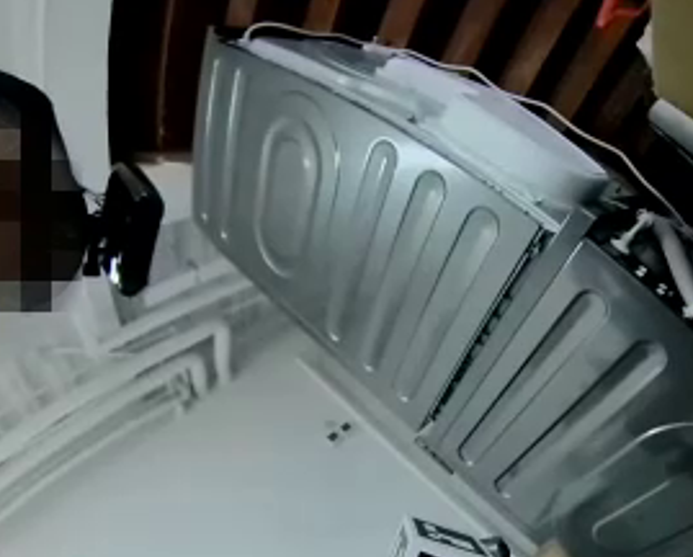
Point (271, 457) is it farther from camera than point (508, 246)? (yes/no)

Yes

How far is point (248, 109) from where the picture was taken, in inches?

32.0

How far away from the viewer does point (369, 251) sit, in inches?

26.3

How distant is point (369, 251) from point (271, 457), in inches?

71.6

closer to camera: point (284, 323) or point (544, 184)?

point (544, 184)

